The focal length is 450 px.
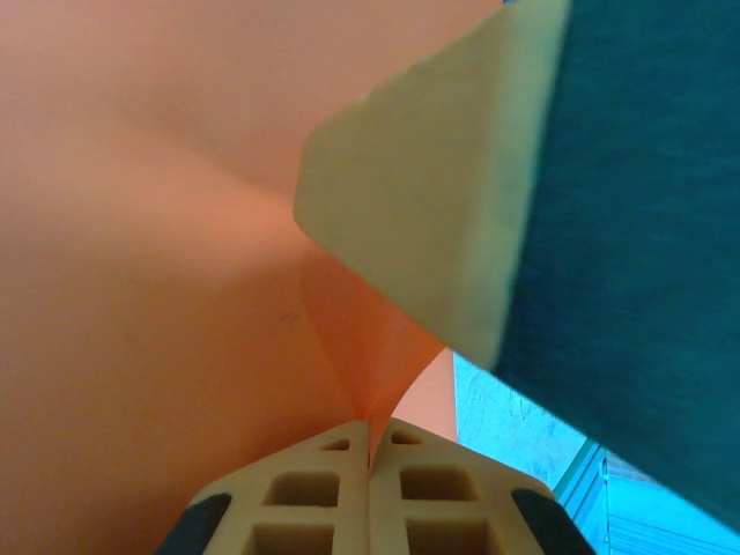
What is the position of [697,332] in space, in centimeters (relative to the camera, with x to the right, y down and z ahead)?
(2.6, 0.5, 3.5)

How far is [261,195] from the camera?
0.09 meters

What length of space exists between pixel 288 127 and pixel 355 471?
0.07 metres

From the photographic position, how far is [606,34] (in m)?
0.04

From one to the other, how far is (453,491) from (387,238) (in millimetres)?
48

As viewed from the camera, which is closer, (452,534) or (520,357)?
(520,357)

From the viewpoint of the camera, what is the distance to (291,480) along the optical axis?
0.07 m

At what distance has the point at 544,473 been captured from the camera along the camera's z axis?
0.41m

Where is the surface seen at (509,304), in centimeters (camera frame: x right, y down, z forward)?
(1.2, 0.3, 3.8)

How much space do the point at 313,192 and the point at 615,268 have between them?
3.7cm

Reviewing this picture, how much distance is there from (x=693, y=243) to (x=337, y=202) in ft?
0.12

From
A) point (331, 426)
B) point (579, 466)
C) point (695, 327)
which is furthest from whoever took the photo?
point (579, 466)

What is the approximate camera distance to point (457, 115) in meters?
0.04

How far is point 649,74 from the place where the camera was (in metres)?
0.03

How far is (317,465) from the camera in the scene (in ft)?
0.24

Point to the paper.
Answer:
(162, 289)

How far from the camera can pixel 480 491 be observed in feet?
0.21

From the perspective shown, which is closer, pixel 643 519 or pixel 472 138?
pixel 472 138
